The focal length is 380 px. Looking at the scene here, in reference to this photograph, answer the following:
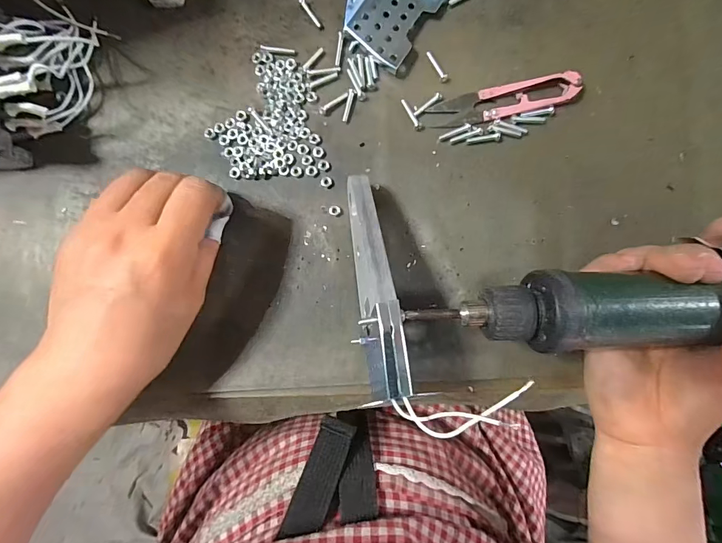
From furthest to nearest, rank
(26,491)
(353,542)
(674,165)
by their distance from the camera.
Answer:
(674,165) → (353,542) → (26,491)

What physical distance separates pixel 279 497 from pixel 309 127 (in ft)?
0.83

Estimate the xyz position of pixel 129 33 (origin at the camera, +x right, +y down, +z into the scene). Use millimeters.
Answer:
(-155, -160, 266)

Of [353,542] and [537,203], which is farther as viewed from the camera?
[537,203]

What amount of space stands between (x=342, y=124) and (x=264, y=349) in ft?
0.52

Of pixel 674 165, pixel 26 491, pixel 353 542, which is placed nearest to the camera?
pixel 26 491

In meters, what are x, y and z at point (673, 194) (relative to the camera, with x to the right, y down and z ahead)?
(0.215, -0.053, 0.246)

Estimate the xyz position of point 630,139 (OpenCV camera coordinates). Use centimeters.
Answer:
(18.7, -9.1, 25.1)

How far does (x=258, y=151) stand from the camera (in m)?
0.26

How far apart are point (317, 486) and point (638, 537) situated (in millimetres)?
194

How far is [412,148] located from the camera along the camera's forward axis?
0.833ft

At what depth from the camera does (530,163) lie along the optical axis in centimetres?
25.1

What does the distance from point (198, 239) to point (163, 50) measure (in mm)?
157

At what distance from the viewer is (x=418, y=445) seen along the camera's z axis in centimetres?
30.0

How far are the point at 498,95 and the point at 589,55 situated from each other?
0.08m

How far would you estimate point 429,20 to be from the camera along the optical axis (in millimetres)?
261

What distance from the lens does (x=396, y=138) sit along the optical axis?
0.837ft

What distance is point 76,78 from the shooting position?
10.37 inches

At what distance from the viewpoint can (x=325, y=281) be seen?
25.0cm

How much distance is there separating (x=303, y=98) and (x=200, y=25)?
0.09 m

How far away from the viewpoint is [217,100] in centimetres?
26.1

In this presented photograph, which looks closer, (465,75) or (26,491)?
(26,491)
